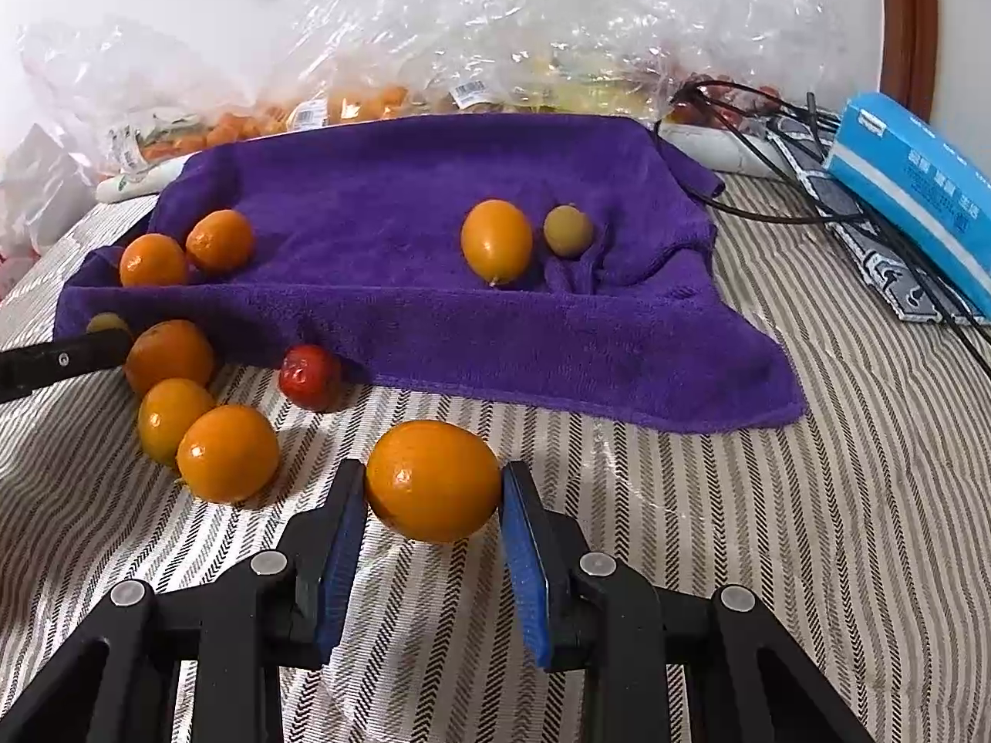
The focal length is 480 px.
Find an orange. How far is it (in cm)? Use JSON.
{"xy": [430, 477], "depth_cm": 10.7}
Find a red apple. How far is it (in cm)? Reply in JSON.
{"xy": [310, 376], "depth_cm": 16.8}
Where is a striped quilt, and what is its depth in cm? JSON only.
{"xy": [383, 724], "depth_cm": 9.4}
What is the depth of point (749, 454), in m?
0.134
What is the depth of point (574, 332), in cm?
14.7
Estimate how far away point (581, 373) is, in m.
0.153
